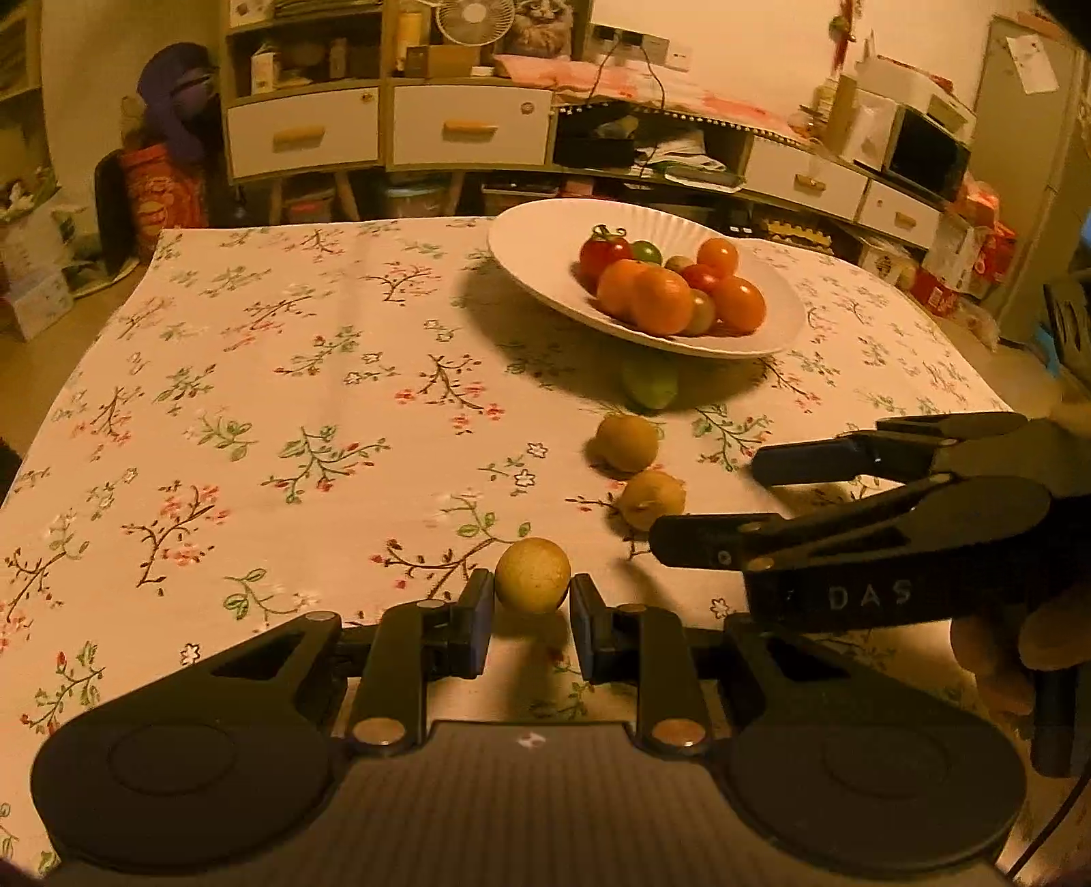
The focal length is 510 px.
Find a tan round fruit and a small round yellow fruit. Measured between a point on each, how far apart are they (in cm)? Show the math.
Tan round fruit: pixel (626, 441), depth: about 21.5 cm
Small round yellow fruit: pixel (532, 571), depth: about 14.9 cm
Gap in the image plane: about 5.8 cm
Depth gap = 21.5 - 14.9 = 6.6 cm
Distance = sqrt(gap in the image plane^2 + depth gap^2) = sqrt(5.8^2 + 6.6^2) = 8.8 cm
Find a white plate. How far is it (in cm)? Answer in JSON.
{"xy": [536, 241], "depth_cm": 31.8}
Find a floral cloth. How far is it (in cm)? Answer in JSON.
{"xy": [327, 417], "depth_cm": 23.0}
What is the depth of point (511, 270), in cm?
25.4
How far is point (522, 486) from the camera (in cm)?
21.5
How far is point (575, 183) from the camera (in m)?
1.14
